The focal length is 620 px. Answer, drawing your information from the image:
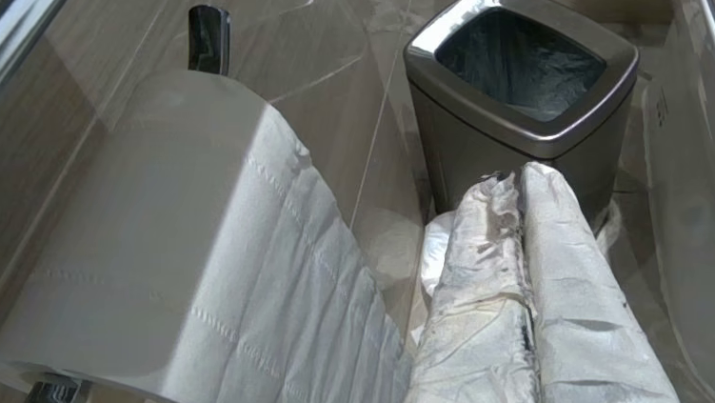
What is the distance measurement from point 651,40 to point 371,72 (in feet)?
2.059

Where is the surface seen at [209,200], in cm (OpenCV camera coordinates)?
(-4.3, 0.0, 19.3)

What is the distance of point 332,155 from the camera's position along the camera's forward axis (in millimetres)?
531

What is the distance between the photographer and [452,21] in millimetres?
707

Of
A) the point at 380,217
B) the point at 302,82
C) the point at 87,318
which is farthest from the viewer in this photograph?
the point at 380,217

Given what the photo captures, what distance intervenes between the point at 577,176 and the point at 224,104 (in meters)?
0.537

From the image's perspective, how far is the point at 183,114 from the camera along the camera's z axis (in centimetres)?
20.4

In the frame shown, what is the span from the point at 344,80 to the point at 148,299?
1.303 ft

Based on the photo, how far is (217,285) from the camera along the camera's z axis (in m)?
0.188

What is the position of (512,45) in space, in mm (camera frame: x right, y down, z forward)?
(189, -189, 734)

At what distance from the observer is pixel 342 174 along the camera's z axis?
55.1 cm

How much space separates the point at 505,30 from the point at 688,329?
0.422 m

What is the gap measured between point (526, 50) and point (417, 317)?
1.191ft

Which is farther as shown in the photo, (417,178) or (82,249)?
(417,178)

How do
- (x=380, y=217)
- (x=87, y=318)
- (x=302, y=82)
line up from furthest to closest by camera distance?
(x=380, y=217) > (x=302, y=82) > (x=87, y=318)

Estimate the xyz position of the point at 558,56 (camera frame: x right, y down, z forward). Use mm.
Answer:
(234, -169, 696)

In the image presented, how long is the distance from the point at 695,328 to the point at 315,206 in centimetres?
60.1

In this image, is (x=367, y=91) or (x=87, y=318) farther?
(x=367, y=91)

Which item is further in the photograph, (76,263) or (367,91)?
(367,91)

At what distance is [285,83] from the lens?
1.458 feet

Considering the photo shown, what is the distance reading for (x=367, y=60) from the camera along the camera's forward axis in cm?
60.4

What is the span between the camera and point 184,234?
0.186m

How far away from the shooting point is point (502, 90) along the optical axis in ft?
2.532
